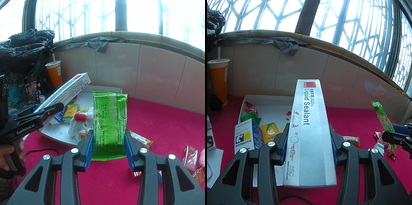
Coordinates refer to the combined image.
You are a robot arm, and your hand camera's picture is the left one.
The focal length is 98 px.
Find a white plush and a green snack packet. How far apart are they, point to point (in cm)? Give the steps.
White plush: at (80, 124), depth ≈ 23.9 cm
Green snack packet: at (110, 120), depth ≈ 11.8 cm
Offset across the image ≈ 8.0 cm
Depth offset = 23.9 − 11.8 = 12.1 cm
Straight-line distance = √(offset across the image² + depth offset²) = √(8.0² + 12.1²) = 14.5 cm
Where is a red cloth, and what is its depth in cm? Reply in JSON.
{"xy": [173, 126], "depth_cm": 30.9}
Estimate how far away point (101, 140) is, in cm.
10.7
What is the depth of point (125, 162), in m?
0.224
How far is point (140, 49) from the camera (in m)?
0.322
